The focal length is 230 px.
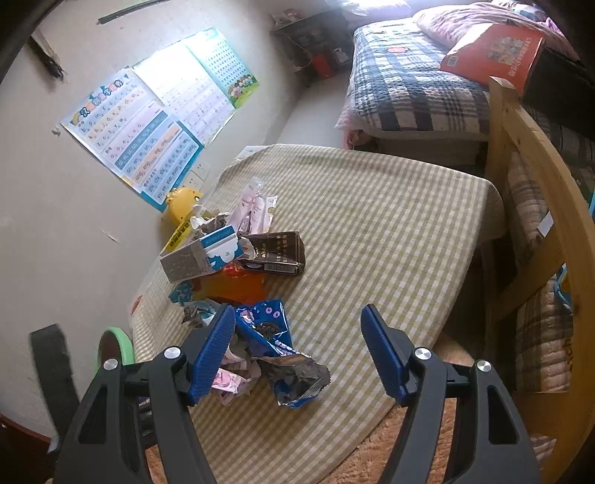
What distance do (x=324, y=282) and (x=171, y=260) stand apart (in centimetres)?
18.2

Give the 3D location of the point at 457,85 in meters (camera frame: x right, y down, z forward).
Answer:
(0.270, -0.281, 0.239)

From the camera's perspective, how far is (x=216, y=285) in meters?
0.259

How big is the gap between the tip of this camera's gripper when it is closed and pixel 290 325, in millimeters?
116

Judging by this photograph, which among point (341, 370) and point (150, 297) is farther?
point (150, 297)

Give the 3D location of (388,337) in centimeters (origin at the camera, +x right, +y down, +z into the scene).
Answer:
(3.6, 3.5, 8.3)

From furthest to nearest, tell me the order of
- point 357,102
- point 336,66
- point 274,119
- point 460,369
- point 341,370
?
1. point 336,66
2. point 274,119
3. point 357,102
4. point 341,370
5. point 460,369

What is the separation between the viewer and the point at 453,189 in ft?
0.712

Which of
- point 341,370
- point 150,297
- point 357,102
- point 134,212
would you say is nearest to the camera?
point 341,370

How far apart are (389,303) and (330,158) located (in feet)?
0.813

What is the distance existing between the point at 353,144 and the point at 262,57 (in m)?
1.640

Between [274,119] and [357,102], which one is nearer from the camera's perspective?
[357,102]

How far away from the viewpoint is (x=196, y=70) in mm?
817

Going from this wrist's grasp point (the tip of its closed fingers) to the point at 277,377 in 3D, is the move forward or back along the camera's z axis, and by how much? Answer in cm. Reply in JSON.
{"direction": "forward", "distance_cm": 4.8}

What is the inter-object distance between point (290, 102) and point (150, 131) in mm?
1307

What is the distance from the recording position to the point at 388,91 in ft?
0.968

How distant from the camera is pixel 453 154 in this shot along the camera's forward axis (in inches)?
11.94

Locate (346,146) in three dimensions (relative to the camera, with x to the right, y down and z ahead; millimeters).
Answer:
(90, -195, 390)

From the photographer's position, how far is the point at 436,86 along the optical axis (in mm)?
257

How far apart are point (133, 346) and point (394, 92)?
690 millimetres

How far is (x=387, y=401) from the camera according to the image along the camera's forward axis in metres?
0.152

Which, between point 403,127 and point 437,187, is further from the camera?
point 403,127

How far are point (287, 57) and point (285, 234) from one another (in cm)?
226.5

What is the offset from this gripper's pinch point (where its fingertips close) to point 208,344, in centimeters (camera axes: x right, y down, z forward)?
(-3.7, 0.1, -4.9)

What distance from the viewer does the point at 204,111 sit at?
0.913 meters

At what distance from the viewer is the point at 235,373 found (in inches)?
8.33

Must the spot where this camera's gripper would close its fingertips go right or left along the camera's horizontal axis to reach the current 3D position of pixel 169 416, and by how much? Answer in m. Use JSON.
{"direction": "left", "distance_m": 0.037}
